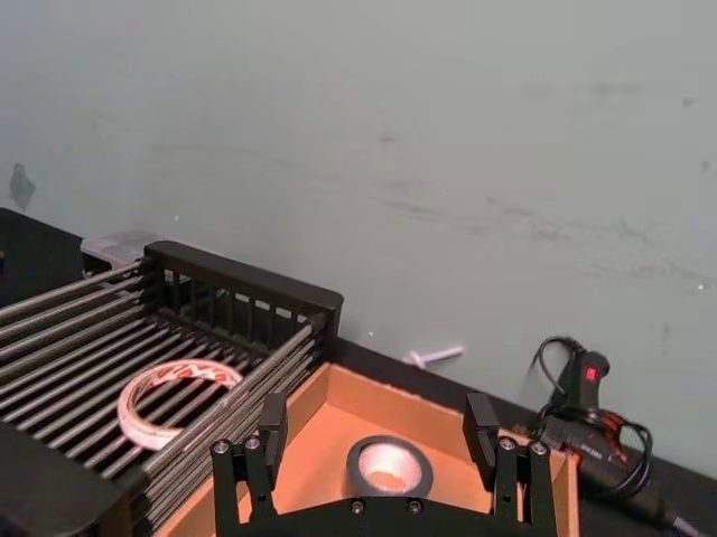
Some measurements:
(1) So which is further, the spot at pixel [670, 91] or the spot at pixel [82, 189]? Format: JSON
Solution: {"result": "spot at pixel [82, 189]"}
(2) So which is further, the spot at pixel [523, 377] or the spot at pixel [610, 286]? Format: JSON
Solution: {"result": "spot at pixel [523, 377]"}
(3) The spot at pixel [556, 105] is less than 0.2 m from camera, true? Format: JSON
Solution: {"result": false}
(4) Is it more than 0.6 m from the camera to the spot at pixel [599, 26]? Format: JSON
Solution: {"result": false}
